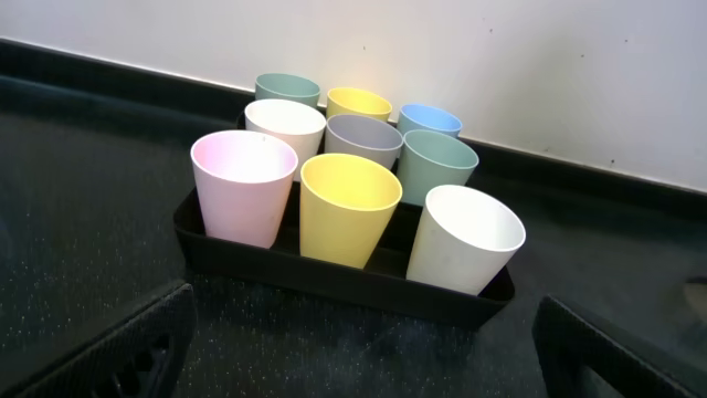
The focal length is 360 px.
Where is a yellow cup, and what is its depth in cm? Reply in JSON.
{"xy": [351, 188], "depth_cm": 30.2}
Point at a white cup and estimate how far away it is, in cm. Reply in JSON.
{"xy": [457, 266], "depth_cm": 24.8}
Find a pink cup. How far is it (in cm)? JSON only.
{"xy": [244, 160], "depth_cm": 29.3}
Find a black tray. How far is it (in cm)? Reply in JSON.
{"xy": [377, 287], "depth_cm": 27.0}
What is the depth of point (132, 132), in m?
0.429
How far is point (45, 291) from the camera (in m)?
0.238
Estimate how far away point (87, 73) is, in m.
0.456
